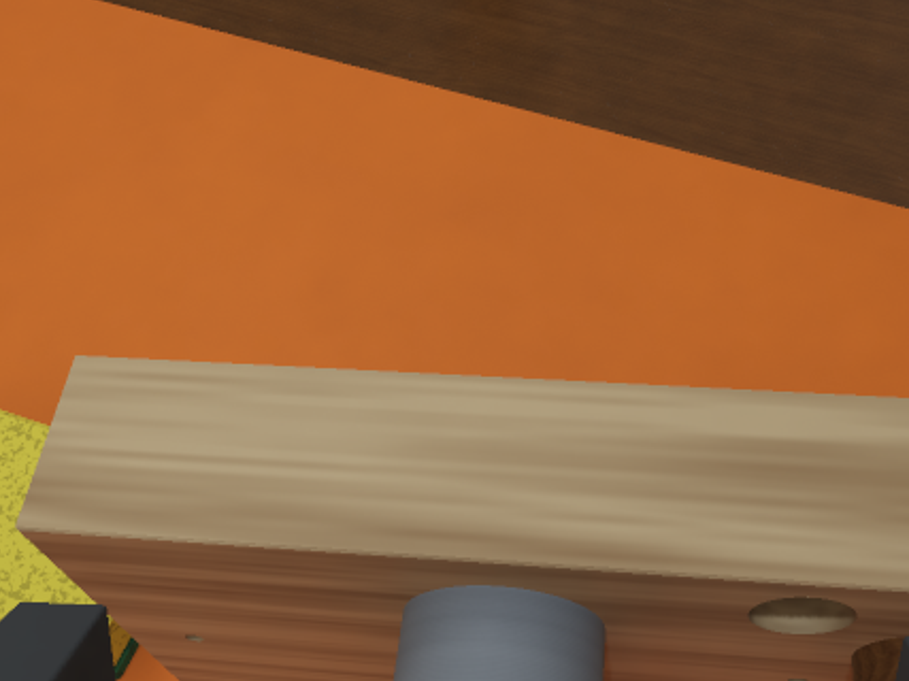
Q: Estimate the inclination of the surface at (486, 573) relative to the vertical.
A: 1°
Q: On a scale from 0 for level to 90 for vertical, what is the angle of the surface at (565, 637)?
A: 39°
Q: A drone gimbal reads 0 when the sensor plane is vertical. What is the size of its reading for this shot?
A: 55°
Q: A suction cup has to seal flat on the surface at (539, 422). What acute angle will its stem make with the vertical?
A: 0°
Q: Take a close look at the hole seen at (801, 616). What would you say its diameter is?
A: 1.9cm
